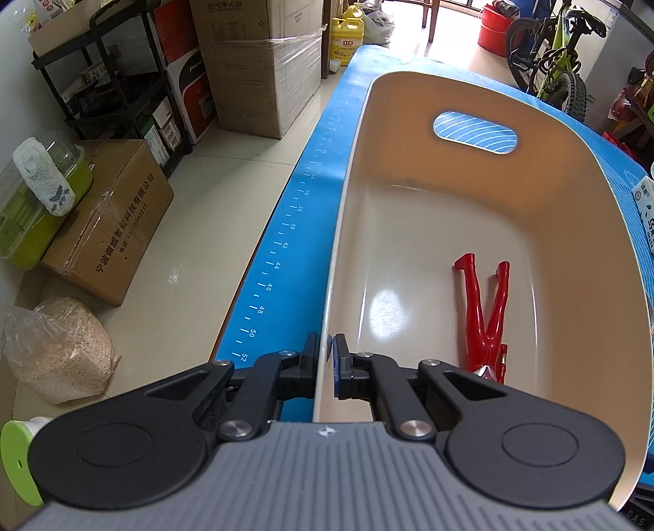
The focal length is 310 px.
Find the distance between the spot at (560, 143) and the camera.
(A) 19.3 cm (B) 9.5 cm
(A) 19.3 cm
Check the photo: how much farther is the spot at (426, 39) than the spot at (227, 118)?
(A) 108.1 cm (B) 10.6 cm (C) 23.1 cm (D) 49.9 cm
(D) 49.9 cm
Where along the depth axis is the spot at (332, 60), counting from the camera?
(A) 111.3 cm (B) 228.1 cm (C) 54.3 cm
(A) 111.3 cm
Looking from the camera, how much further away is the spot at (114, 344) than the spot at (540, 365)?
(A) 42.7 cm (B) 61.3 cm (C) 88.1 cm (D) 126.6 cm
(A) 42.7 cm
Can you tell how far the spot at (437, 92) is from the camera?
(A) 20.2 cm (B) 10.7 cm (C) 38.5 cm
(A) 20.2 cm
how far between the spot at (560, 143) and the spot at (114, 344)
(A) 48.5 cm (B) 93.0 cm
(B) 93.0 cm
